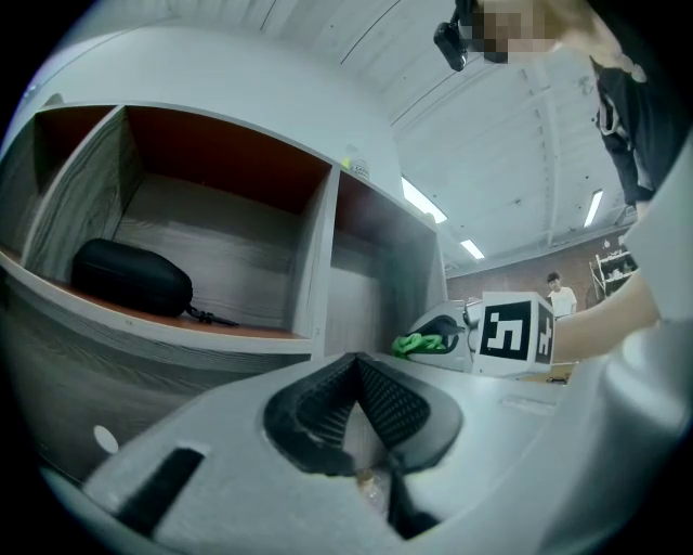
The camera sees pixel [325, 399] at a depth of 0.07 m.
From pixel [325, 399] to pixel [217, 302] it is 0.21 m.
Out of pixel [217, 302] and pixel [496, 230], closest to the camera is pixel [217, 302].
The range from the camera to pixel [469, 186] is 1.74 m.
The nearer to the camera, of pixel [379, 228] and pixel [302, 236], is pixel [302, 236].
The distance from pixel [469, 186] to pixel [302, 236] is 2.52 m.
In camera coordinates, pixel [278, 214] has a depth of 0.27 m.
From pixel [278, 214] to pixel [496, 230] it is 3.83 m.
